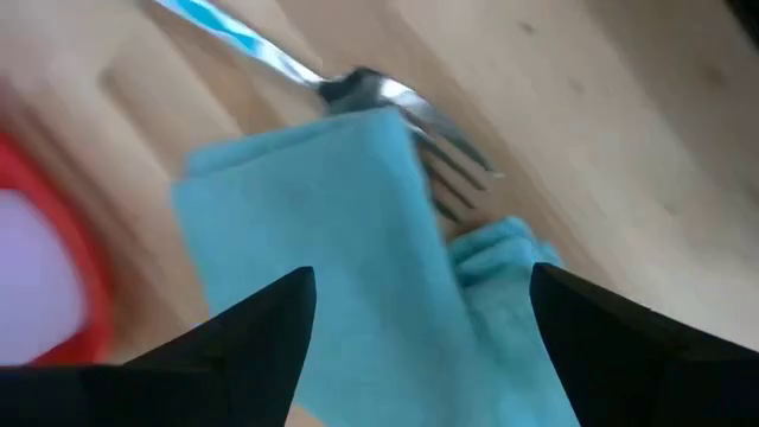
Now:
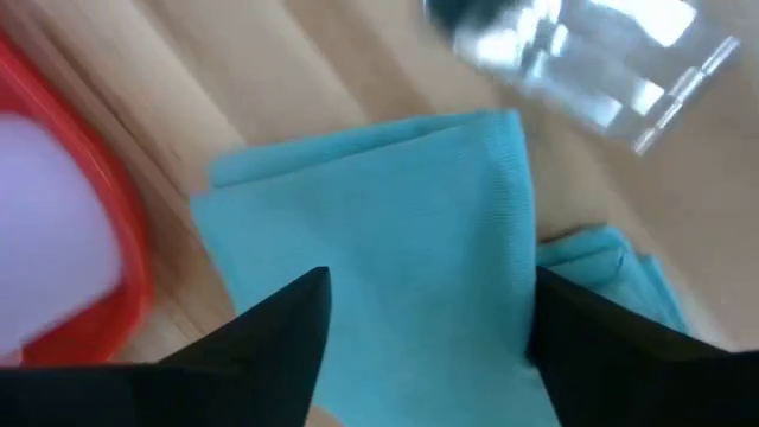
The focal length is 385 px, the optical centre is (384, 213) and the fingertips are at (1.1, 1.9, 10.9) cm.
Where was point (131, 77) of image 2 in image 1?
[104, 159]
